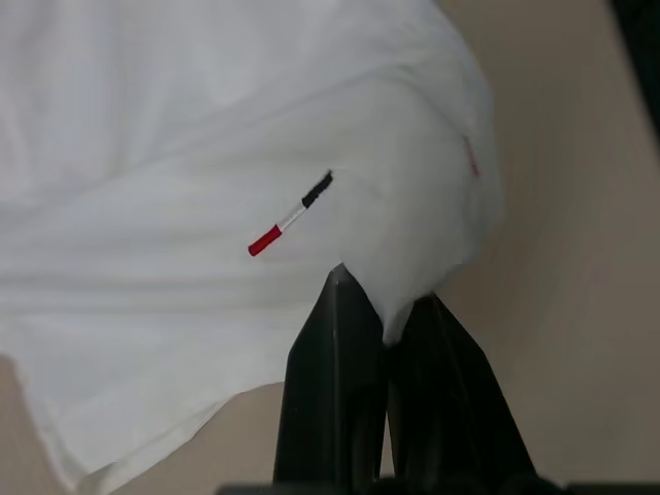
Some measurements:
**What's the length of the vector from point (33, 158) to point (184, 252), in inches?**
3.4 in

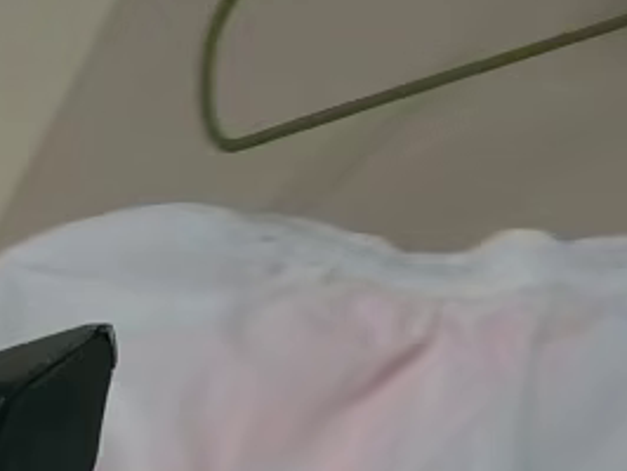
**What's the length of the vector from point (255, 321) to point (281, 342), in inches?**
0.5 in

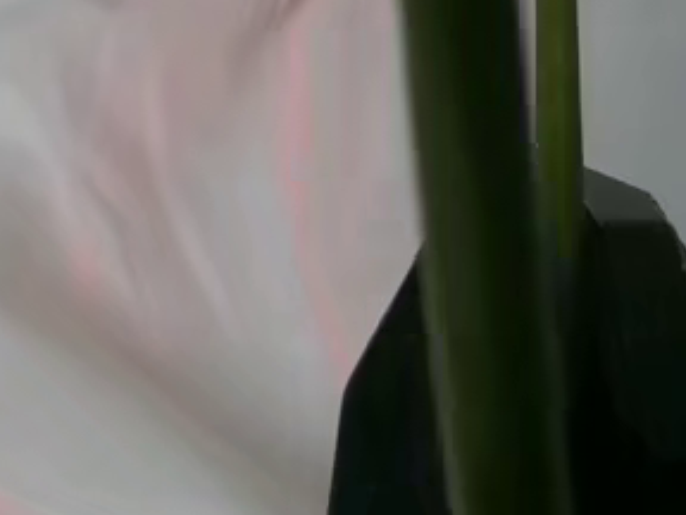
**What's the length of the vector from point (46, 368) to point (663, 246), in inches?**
6.5 in

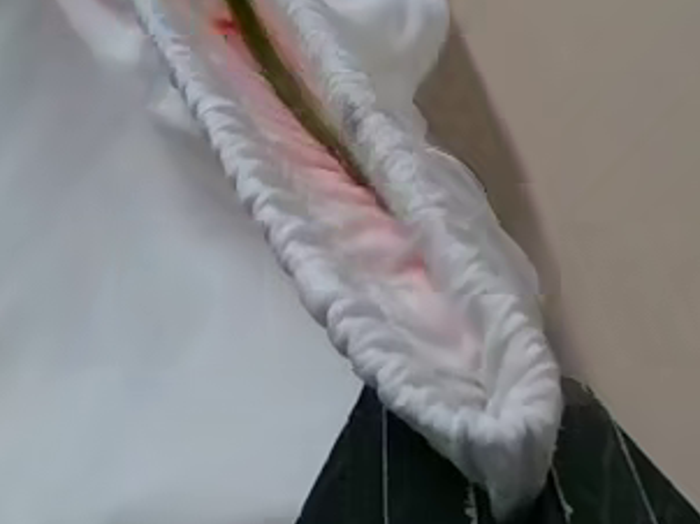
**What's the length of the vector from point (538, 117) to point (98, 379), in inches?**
4.9 in

